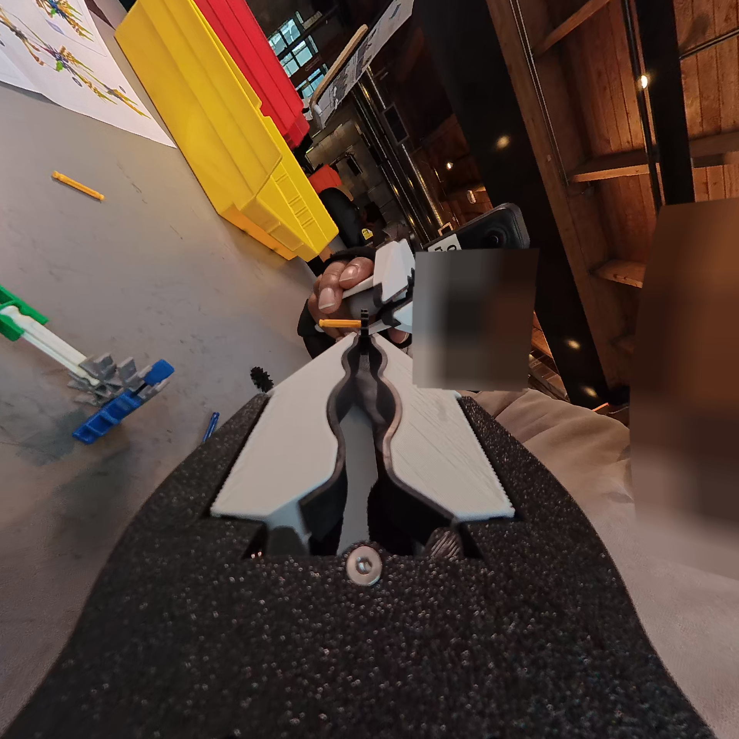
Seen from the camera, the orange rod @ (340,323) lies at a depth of 6.1 inches.
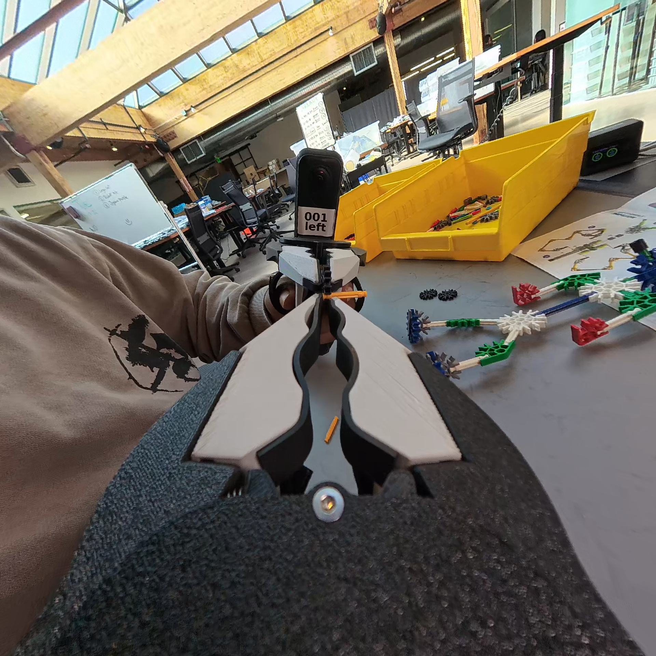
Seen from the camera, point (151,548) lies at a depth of 1.8 inches.
